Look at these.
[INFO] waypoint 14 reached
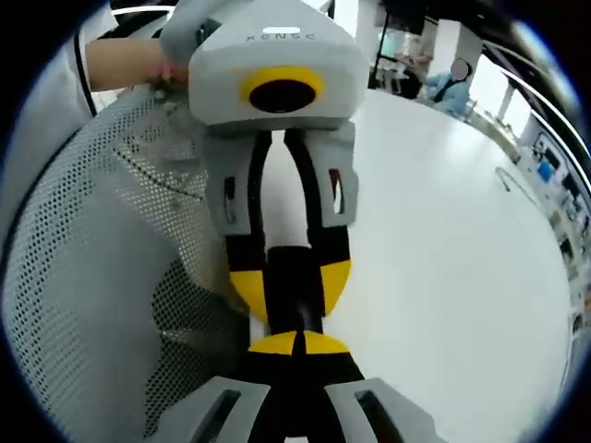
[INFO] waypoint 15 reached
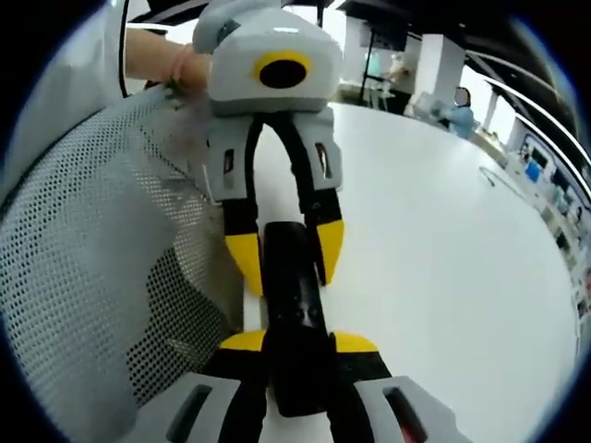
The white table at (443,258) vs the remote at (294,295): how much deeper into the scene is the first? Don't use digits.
fifty-one millimetres
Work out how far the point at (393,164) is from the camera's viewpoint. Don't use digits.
two hundred ninety millimetres
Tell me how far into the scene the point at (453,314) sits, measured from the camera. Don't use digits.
one hundred twenty-eight millimetres
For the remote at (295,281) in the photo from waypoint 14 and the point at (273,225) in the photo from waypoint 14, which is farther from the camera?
the point at (273,225) in the photo from waypoint 14
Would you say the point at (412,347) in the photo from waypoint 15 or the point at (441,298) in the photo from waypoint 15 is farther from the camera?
the point at (441,298) in the photo from waypoint 15
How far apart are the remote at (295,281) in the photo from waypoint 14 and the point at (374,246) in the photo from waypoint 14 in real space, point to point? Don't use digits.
eighty-nine millimetres
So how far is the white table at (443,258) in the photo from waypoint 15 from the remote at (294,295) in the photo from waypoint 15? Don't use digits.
one hundred seventy millimetres
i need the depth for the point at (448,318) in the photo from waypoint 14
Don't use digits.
one hundred thirty-eight millimetres
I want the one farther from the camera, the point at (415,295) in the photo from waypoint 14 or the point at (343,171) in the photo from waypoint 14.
the point at (415,295) in the photo from waypoint 14
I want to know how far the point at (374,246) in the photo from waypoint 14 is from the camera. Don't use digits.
one hundred seventy-nine millimetres
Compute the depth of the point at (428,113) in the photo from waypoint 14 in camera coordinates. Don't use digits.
four hundred sixty-seven millimetres
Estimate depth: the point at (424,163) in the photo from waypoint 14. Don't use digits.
two hundred sixty-seven millimetres
